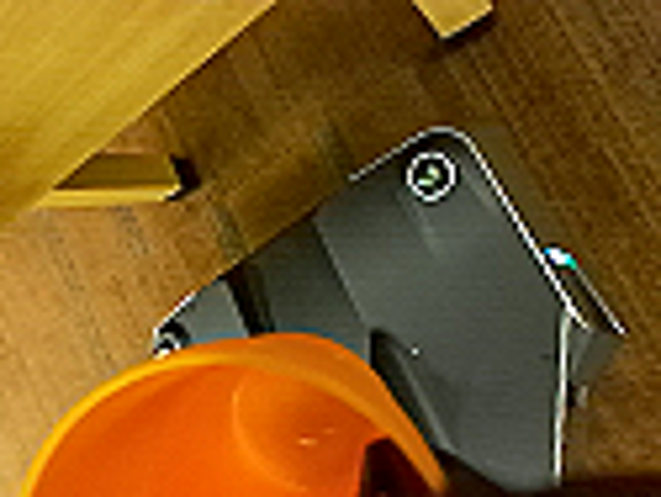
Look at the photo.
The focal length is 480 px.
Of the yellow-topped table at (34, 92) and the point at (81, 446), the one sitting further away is the yellow-topped table at (34, 92).
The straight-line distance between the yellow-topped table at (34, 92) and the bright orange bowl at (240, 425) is 16.4 centimetres.
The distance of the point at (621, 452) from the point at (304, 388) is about 80.9 centimetres.
